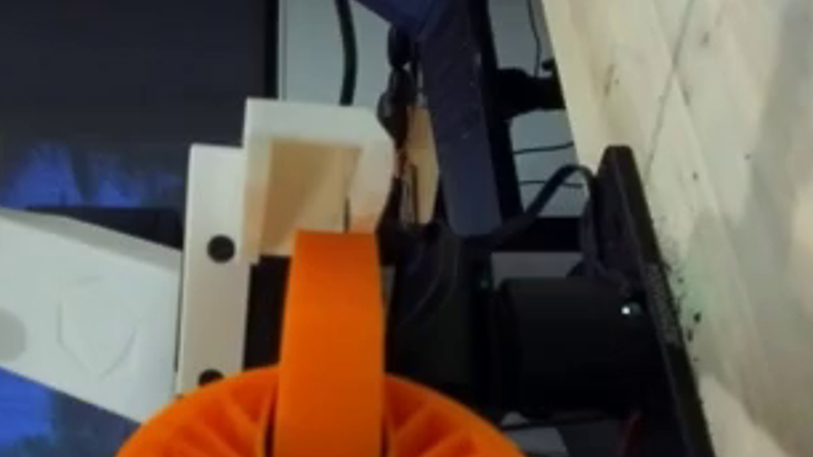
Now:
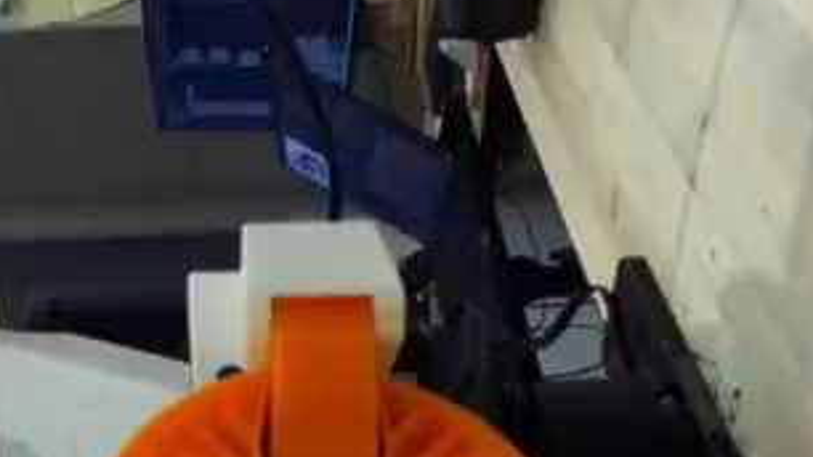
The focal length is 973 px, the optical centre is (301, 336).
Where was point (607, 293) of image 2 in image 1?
[590, 176]
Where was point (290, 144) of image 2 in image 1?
out of view
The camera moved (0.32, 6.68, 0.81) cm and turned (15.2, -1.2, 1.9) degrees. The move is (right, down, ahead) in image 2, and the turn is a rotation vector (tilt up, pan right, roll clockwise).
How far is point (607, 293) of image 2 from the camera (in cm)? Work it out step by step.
In image 1: (590, 176)
Lens distortion: small
Without the rotation = (590, 176) rotated by (-15.2, 1.2, -1.9) degrees = (608, 426)
Parallax in y = 426 - 293 = 133 px
Pixels from centre = 426 - 336 = 90 px
Depth = (focal length · move down - pixels from centre · move ahead) / parallax = (973 · 6.68 - 90 · 0.81) / 133 = (6499.64 - 72.9) / 133 = 6426.74 / 133 = 48.3 cm
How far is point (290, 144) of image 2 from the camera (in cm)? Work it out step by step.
In image 1: out of view, so can't triangulate
Depth by eye ≈ 108.5 cm
